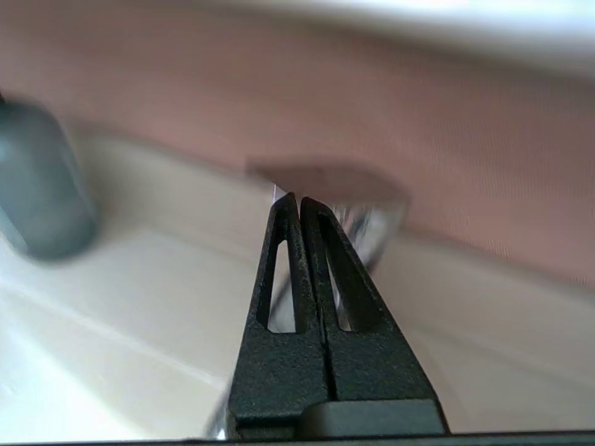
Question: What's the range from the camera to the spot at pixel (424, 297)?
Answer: 0.296 m.

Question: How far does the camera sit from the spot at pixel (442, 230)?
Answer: 0.268 m.

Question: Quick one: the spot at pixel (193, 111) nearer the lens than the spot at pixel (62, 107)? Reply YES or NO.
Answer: YES.

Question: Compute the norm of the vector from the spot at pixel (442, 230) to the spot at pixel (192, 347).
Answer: 0.197 m.

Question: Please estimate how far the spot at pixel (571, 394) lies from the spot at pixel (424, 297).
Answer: 0.118 m.

